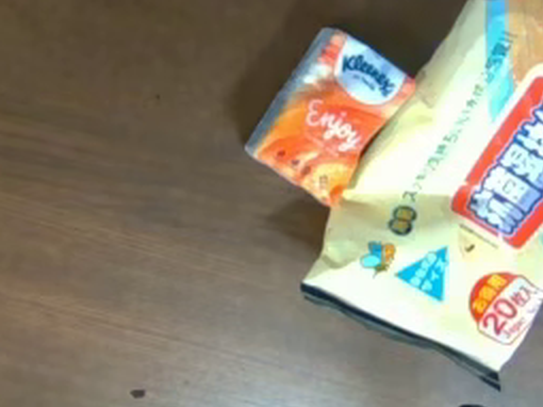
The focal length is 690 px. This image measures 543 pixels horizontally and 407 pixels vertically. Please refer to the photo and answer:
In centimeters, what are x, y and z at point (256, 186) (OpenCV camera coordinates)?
(-1.0, -0.9, 38.1)

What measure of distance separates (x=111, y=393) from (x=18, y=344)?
60 mm

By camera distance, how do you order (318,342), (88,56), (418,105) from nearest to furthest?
(88,56)
(418,105)
(318,342)

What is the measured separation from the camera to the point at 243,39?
14.29 inches

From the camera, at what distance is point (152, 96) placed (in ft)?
1.164

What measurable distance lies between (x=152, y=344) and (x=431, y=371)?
0.167m

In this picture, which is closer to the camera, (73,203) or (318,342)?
(73,203)

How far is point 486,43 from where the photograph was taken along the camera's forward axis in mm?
356

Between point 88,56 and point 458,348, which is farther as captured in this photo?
point 458,348

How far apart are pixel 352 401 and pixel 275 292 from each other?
0.084 meters

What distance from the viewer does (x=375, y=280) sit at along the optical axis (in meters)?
0.373

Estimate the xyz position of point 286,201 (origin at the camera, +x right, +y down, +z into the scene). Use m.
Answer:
(0.006, -0.001, 0.387)

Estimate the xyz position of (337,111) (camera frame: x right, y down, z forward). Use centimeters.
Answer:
(3.0, -4.5, 35.5)

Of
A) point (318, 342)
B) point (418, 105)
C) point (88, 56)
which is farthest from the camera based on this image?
point (318, 342)

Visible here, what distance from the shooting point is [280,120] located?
0.355m

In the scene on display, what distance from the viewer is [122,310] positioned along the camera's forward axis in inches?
14.69

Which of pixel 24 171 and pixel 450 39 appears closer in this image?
pixel 24 171

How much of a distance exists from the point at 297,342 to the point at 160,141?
0.140m

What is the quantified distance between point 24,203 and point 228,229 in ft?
0.365

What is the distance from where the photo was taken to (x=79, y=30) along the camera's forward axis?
0.337 m

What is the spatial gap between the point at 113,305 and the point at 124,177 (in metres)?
0.071

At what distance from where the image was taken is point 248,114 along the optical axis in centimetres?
37.2

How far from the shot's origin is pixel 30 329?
360 millimetres
